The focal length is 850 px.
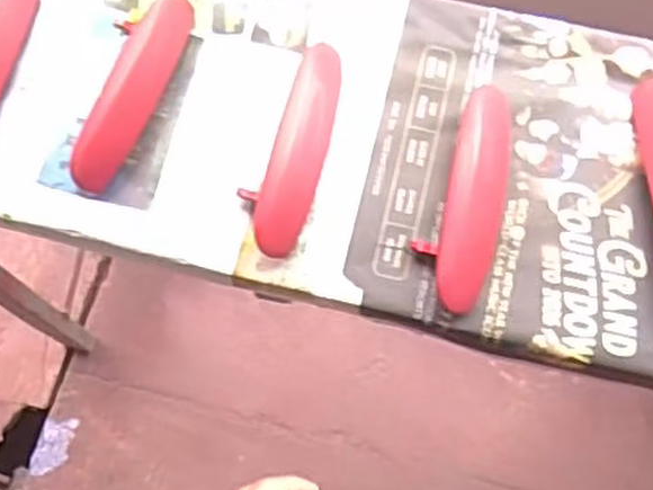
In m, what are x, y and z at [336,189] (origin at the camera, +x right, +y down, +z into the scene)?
(0.007, -0.041, 0.627)

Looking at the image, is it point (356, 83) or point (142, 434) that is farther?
point (142, 434)

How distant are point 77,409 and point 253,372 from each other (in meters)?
0.270

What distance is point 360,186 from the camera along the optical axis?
0.627 metres

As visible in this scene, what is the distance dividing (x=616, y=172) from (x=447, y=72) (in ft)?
0.472

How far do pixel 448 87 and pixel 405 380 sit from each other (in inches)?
28.48

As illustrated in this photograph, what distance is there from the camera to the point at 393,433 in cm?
129.6

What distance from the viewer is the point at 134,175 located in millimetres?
634

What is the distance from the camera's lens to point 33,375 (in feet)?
4.227

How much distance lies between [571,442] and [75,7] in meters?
0.943

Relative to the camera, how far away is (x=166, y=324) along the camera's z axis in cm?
129.3

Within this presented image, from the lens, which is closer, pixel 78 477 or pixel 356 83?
pixel 356 83

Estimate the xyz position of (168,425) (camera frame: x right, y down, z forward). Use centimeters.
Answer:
(-23.4, 26.6, 126.1)

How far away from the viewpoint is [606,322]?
1.974 feet

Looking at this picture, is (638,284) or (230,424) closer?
(638,284)

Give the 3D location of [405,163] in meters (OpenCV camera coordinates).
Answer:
(0.059, -0.060, 0.632)

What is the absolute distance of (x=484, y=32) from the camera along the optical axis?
65.6 cm

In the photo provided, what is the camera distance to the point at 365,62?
65.0 centimetres

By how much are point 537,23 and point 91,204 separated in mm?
365

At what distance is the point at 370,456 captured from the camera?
1.237 m

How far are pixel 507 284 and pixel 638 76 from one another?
0.631 ft
